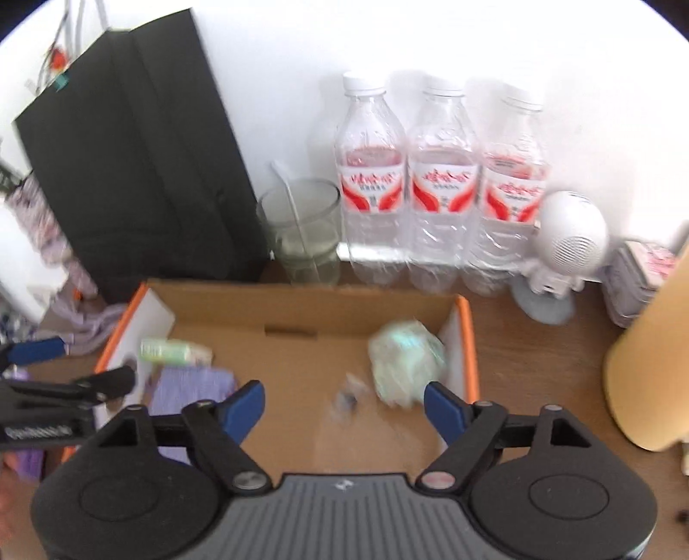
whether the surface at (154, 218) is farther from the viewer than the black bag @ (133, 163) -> Yes.
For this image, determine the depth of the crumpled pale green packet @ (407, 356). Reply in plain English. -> The range from the camera to the crumpled pale green packet @ (407, 356) is 23.4 centimeters.
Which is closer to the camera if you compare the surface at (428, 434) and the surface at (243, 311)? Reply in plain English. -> Between the surface at (428, 434) and the surface at (243, 311), the one closer to the camera is the surface at (428, 434).
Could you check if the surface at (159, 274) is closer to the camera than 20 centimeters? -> No.
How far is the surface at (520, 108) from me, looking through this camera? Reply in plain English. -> From the viewpoint of this photo, the surface at (520, 108) is 19.0 centimeters away.
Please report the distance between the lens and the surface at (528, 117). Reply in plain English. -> The camera is separated from the surface at (528, 117) by 19.5 centimeters.
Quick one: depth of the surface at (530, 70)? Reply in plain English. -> As far as I can tell, the surface at (530, 70) is 18.0 centimeters from the camera.
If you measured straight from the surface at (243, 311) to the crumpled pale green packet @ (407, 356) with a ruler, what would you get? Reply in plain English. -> The actual distance between the surface at (243, 311) and the crumpled pale green packet @ (407, 356) is close to 17.3 centimeters.
